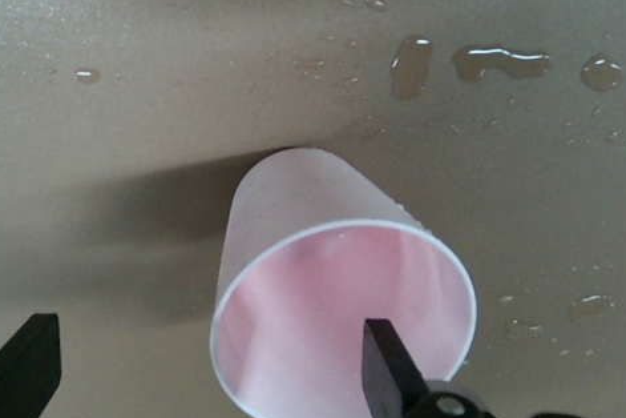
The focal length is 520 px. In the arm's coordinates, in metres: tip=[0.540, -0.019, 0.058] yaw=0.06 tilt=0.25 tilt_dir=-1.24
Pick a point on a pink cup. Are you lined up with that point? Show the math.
Pink cup: pixel (324, 256)
Where the gripper would land: (212, 347)
Offset right in the picture ≈ 0.051 m
Offset up in the picture ≈ -0.006 m, after correcting for the viewing angle (in raw pixels, the point is above the landing spot)
Picture right, in the arm's axes = (cos(yaw), sin(yaw)) = (cos(0.06), sin(0.06)) = (0.998, 0.060)
Picture up, in the arm's axes = (-sin(yaw), cos(yaw)) = (-0.060, 0.998)
Move = offset right × picture right + offset up × picture up = 0.051 × (0.998, 0.060) + (-0.006) × (-0.060, 0.998) = (0.051, -0.003) m
Goal = tip + move = (0.540, -0.019) + (0.051, -0.003) = (0.591, -0.022) m
Distance to move = √(0.051² + (-0.003)²) = 0.051 m
Lined up (within 0.02 m)? 0.051 ≥ 0.02, so no
